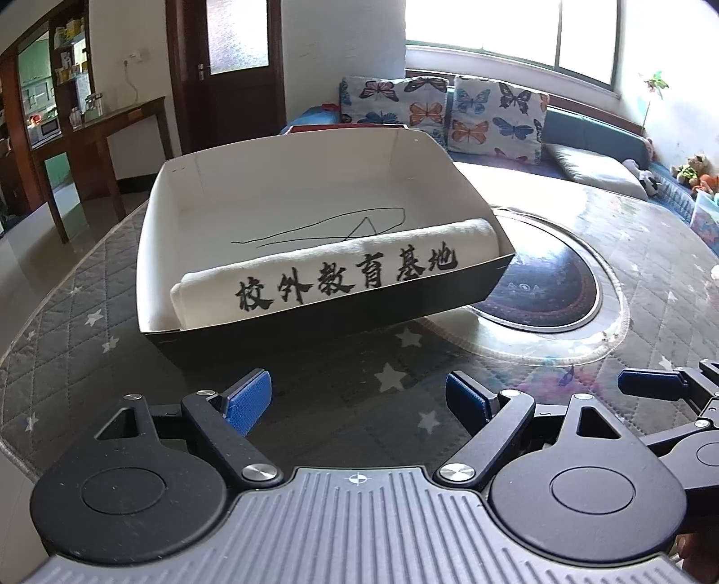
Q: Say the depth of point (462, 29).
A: 203.5 centimeters
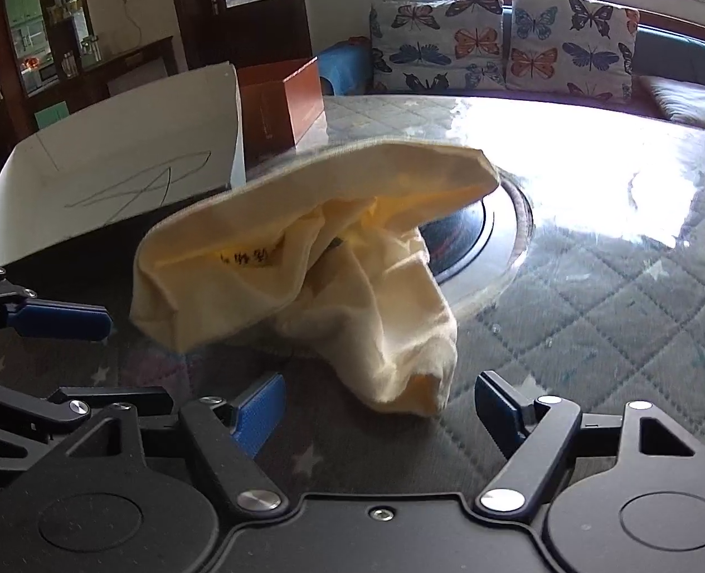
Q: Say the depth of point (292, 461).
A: 19.0 centimeters
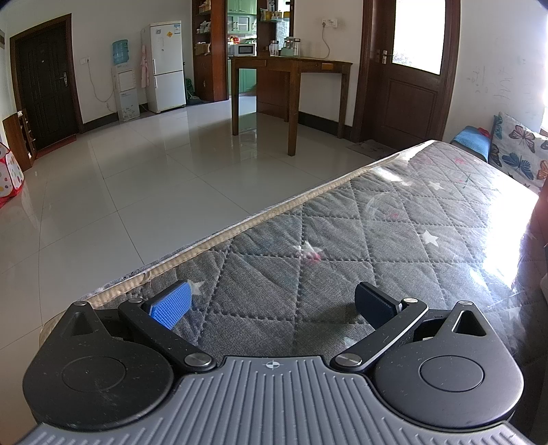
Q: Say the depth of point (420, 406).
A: 3.9 centimeters
